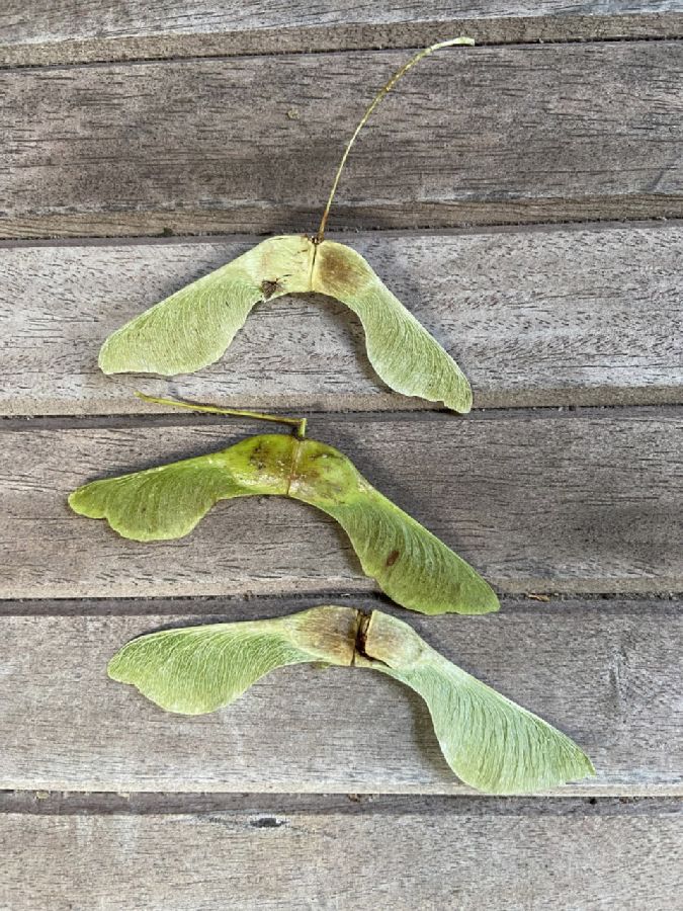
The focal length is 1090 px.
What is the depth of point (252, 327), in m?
0.210
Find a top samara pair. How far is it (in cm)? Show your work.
Pixel: (281, 275)
Endpoints: (105, 342), (400, 303)
Span in the image = sqrt((400 - 105)**2 + (342 - 303)**2) = 298 px
True span ~ 5.6 cm
Depth = focal length * true span / span in the image = 1090 * 5.6 / 298 = 20.5 cm
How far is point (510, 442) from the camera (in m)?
0.207
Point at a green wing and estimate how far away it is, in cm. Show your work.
Pixel: (230, 656)
Endpoints: (112, 678), (353, 630)
Span in the image = sqrt((353 - 112)**2 + (678 - 630)**2) = 246 px
True span ~ 4.5 cm
Depth = focal length * true span / span in the image = 1090 * 4.5 / 246 = 19.9 cm
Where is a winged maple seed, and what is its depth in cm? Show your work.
Pixel: (363, 643)
Endpoints: (129, 643), (586, 756)
Span in the image = sqrt((586 - 129)**2 + (756 - 643)**2) = 471 px
True span ~ 8.5 cm
Depth = focal length * true span / span in the image = 1090 * 8.5 / 471 = 19.7 cm
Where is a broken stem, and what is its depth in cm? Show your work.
Pixel: (368, 112)
Endpoints: (316, 242), (461, 35)
Span in the image = sqrt((461 - 316)**2 + (242 - 35)**2) = 253 px
True span ~ 4.6 cm
Depth = focal length * true span / span in the image = 1090 * 4.6 / 253 = 19.8 cm
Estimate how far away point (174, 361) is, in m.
0.206
